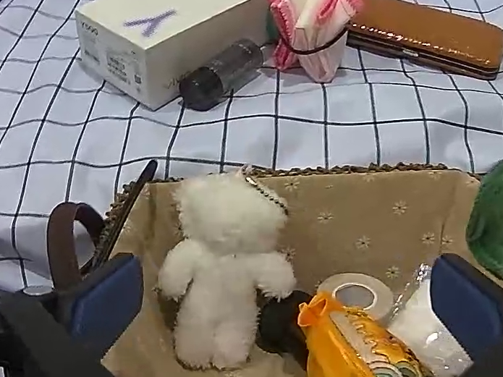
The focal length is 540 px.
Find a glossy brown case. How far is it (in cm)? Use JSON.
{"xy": [425, 34], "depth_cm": 44.5}
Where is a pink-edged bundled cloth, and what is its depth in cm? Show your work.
Pixel: (313, 18)
Edges: (276, 27), (352, 18)
Size in the image = sqrt((352 - 276)^2 + (27 - 18)^2) = 77 px
True size: about 5.6 cm
Depth = focal length * true size / size in the image = 540 * 5.6 / 77 = 39.3 cm
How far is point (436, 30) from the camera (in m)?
0.451
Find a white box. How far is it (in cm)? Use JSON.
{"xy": [168, 22], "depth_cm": 37.4}
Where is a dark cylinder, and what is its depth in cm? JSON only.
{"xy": [219, 82], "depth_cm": 38.2}
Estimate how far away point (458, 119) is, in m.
0.373
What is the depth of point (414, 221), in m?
0.346
